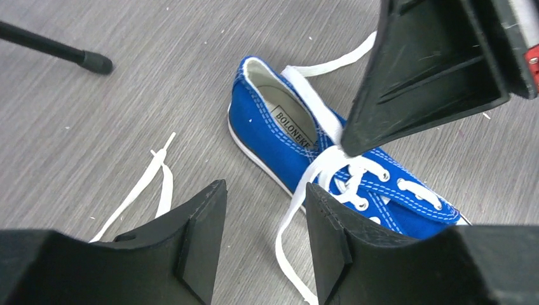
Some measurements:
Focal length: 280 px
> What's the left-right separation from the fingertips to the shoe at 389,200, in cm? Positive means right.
9.4
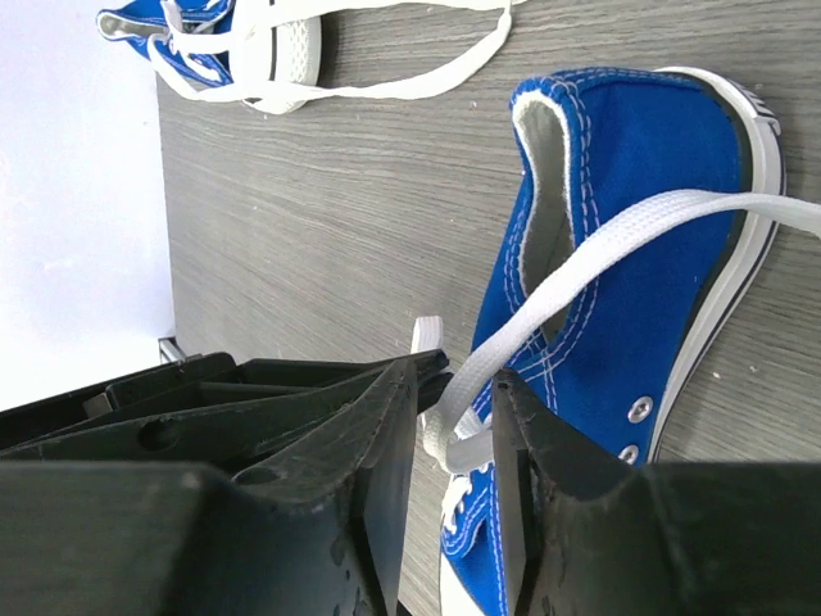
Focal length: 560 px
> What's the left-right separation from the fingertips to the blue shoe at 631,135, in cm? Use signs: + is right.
4.0
